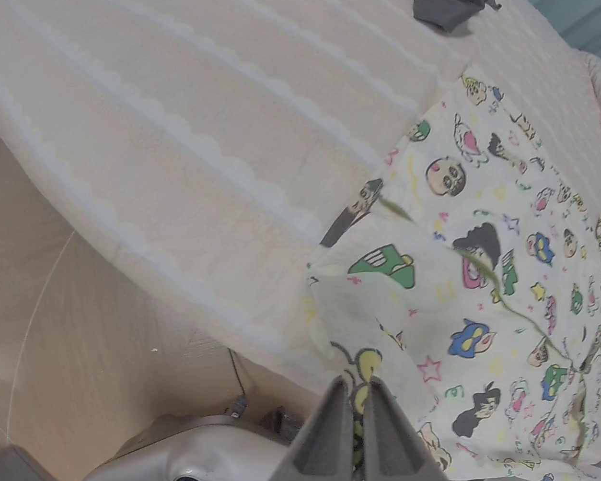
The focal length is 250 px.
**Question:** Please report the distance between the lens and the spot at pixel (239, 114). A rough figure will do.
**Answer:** 7 inches

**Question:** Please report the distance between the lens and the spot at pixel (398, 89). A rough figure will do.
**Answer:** 8 inches

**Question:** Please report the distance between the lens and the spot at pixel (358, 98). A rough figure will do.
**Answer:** 8 inches

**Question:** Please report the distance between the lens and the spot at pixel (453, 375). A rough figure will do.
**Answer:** 6 inches

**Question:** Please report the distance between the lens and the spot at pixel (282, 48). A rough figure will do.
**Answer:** 8 inches

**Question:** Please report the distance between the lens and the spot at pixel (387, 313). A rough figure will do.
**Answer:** 6 inches

